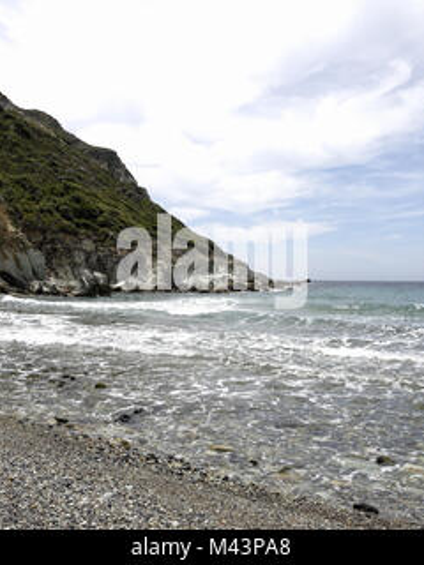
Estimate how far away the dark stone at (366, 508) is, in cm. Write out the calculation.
Endpoints: (352, 504), (379, 512)
Actual size ≈ 38.9 cm
Size in pixels = √((379 - 352)² + (512 - 504)²) = 28 px
Focal length ≈ 430 px
Depth = focal length · actual size / size in pixels = 430 · 38.9 / 28 = 597.4 cm
